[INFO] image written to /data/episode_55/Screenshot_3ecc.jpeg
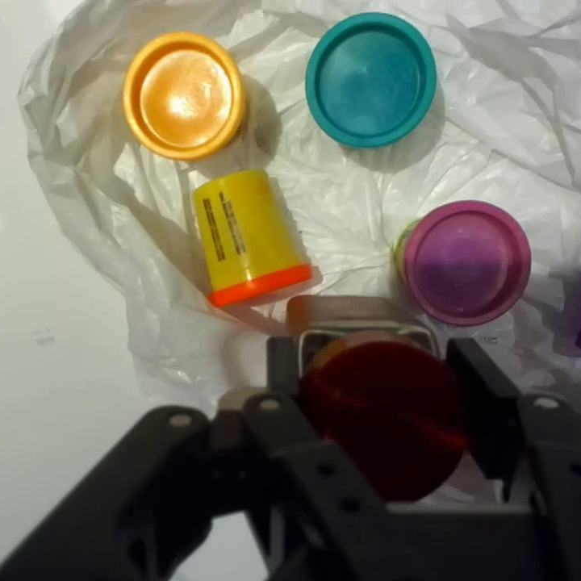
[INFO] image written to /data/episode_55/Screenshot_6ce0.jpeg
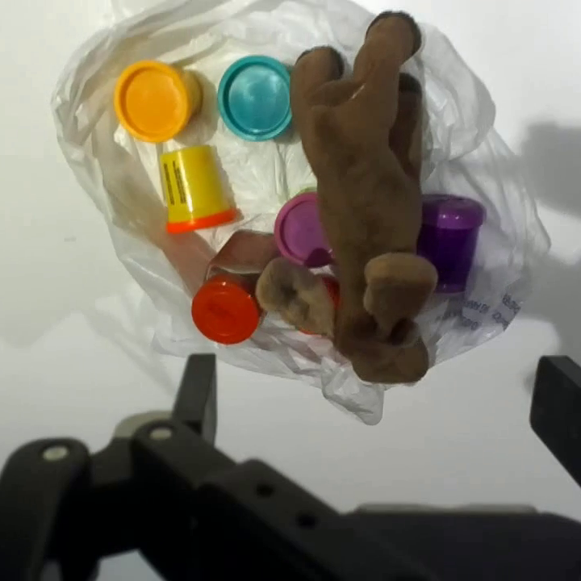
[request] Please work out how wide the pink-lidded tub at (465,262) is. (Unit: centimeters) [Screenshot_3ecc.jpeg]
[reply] 5.1 centimetres
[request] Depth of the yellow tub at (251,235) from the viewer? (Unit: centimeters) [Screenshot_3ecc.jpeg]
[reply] 26.2 centimetres
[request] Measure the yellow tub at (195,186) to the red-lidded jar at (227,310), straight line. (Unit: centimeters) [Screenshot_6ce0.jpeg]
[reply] 9.9 centimetres
